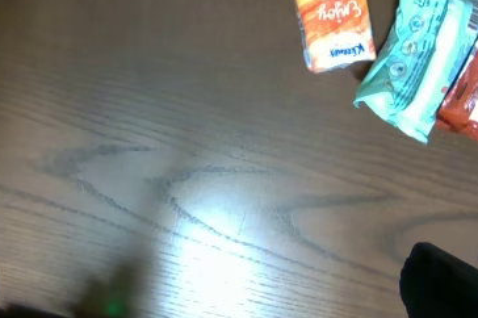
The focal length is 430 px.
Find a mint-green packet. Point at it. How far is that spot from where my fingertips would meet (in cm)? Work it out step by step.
Where the fingertips would meet: at (191, 265), depth ≈ 9.5 cm
Mint-green packet: at (443, 13), depth ≈ 30.3 cm
Forward = object depth − fingertip depth = 30.3 − 9.5 = 20.8 cm
Right of the fingertips ≈ 17.7 cm
Down from the fingertips ≈ -10.6 cm
Total distance = √(forward² + right² + down²) = √(20.8² + 17.7² + (-10.6)²) = 29.3 cm
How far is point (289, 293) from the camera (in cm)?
39.9
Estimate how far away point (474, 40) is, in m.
0.314
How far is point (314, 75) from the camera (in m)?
0.360
